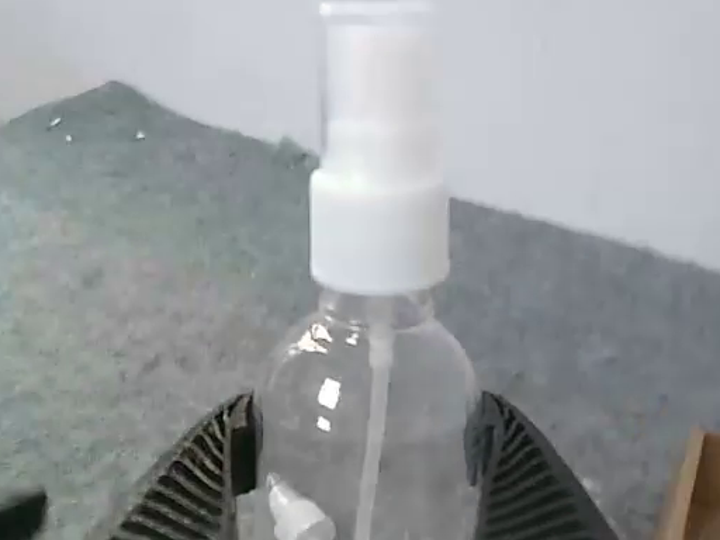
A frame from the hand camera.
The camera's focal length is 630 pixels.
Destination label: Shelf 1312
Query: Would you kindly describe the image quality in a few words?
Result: Slightly blurry and soft.
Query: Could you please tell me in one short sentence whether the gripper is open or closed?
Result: The gripper is partly open, with its fingers on either side of a clear bottle.
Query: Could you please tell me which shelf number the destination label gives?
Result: Shelf 1312
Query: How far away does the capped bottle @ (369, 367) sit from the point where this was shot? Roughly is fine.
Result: 108 mm.
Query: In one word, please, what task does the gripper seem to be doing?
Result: Grasping
